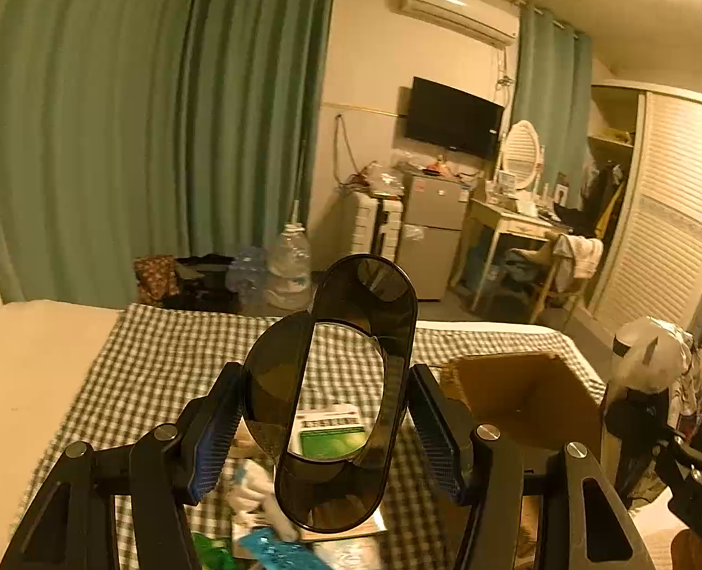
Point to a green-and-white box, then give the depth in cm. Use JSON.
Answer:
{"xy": [330, 435], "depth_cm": 35.0}

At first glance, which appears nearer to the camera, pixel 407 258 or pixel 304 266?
pixel 304 266

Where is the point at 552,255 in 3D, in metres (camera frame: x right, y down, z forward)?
(1.087, -0.161, 1.501)

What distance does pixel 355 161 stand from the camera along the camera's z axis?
2010mm

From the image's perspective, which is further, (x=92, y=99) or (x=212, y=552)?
(x=92, y=99)

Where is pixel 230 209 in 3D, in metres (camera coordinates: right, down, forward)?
(-0.807, -0.515, 2.044)

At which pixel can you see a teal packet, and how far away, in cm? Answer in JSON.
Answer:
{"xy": [288, 561], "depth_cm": 23.4}

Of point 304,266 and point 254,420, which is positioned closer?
point 254,420

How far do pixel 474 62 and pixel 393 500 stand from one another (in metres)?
2.48

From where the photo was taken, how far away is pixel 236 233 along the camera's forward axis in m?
2.14

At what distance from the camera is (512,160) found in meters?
2.06

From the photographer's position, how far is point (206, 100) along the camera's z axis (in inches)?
66.02

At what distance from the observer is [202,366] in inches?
19.46

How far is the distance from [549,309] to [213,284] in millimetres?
2482

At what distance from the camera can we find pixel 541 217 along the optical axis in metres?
2.01

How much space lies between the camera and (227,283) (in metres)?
1.72

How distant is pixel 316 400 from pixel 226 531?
0.25m

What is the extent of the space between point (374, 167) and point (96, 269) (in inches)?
62.30

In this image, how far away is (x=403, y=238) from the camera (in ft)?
6.11

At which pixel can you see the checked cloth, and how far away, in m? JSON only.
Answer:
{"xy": [169, 363], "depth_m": 0.484}
